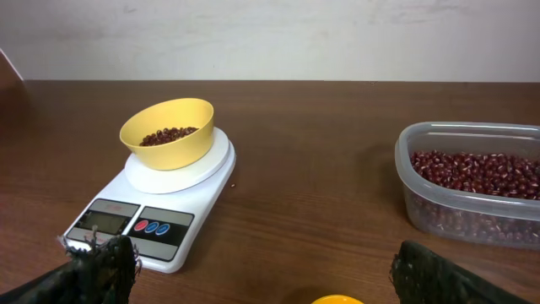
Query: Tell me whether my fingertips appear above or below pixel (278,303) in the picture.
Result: Above
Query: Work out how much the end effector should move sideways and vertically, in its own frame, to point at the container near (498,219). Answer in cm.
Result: Right by 18.6 centimeters, then down by 7.1 centimeters
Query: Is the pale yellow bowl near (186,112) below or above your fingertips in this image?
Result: Above
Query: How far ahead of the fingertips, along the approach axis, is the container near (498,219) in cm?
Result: 10.7 centimeters
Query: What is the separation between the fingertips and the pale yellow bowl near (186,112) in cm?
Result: 33.4 centimeters
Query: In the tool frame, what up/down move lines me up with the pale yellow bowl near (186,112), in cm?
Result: Down by 4.2 centimeters
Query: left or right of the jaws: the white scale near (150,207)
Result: Left
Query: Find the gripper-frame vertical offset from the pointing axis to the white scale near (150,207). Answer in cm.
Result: Down by 11.9 centimeters
